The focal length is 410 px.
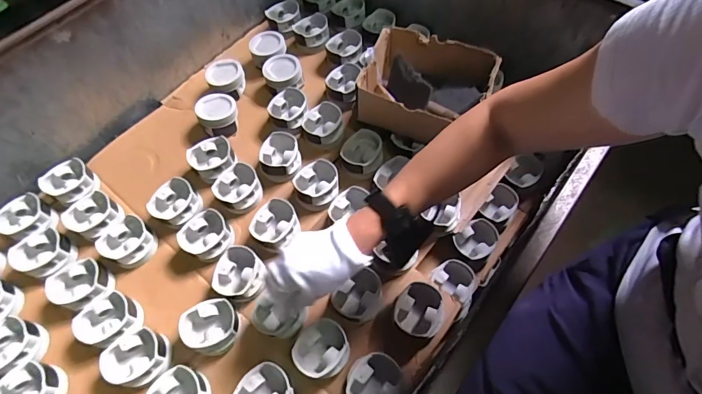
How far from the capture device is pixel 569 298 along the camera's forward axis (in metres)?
0.481

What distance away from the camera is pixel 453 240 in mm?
681

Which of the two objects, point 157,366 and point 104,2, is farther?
point 104,2

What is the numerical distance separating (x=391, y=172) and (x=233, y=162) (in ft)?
0.908

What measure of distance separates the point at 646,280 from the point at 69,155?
0.906m

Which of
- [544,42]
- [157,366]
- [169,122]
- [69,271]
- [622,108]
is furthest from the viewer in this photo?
[169,122]

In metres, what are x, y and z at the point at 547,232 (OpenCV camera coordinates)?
(0.202, 0.037, 0.417)

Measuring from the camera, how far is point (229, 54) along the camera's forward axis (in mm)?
914

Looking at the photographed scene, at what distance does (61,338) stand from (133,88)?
1.529 feet

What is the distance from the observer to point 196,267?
0.660m

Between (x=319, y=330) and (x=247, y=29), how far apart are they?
700mm

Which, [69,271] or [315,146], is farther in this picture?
[315,146]

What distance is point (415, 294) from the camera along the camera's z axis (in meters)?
0.588

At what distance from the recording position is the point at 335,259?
1.548ft

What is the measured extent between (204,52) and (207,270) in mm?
488

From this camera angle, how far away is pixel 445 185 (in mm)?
467

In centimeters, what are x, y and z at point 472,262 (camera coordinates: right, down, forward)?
(19.9, 10.8, 66.5)

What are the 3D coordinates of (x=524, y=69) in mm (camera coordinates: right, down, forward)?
(325, -241, 762)

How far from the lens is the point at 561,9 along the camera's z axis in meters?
0.642

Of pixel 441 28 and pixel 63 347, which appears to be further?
pixel 441 28

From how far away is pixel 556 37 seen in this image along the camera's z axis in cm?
68.5

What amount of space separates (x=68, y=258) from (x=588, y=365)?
0.742 meters

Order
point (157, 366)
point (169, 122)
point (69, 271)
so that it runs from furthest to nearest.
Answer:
point (169, 122), point (69, 271), point (157, 366)
